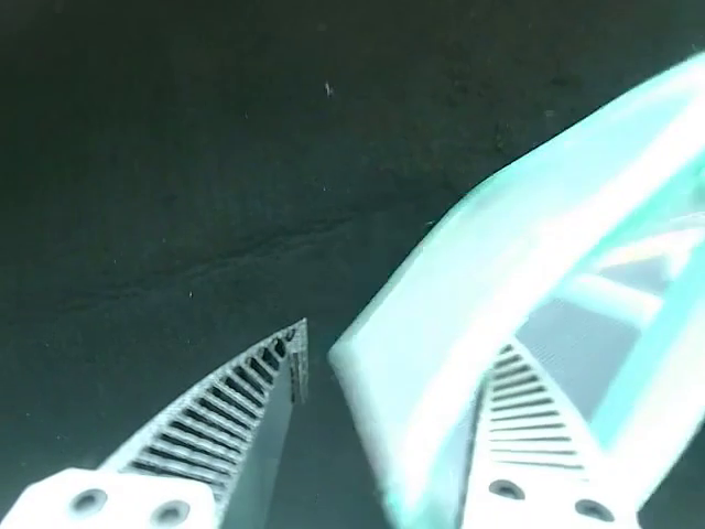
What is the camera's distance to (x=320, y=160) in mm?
308

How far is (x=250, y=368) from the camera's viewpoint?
115mm

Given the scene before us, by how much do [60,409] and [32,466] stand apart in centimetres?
3.9

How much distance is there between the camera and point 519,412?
0.311ft

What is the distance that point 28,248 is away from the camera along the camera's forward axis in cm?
32.9

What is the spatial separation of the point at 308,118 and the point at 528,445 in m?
0.26

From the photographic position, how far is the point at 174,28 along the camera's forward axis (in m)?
0.33

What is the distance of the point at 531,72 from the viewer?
295 mm

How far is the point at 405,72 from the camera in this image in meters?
0.31

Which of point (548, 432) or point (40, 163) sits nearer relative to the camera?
point (548, 432)

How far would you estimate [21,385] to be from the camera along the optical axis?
31.7 cm

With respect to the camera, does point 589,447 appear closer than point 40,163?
Yes

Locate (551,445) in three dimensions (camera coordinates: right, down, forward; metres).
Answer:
(0.036, 0.032, 0.087)

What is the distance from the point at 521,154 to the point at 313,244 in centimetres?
13.2

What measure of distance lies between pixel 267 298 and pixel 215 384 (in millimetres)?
195

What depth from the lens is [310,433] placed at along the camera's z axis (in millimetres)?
289

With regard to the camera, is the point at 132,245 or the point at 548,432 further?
the point at 132,245

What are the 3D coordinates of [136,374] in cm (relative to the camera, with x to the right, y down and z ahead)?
(-12.5, 7.1, 30.8)

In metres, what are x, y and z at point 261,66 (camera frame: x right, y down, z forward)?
(-0.050, -0.122, 0.321)

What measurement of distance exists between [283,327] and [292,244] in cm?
5.1

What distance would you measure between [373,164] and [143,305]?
16.7 centimetres
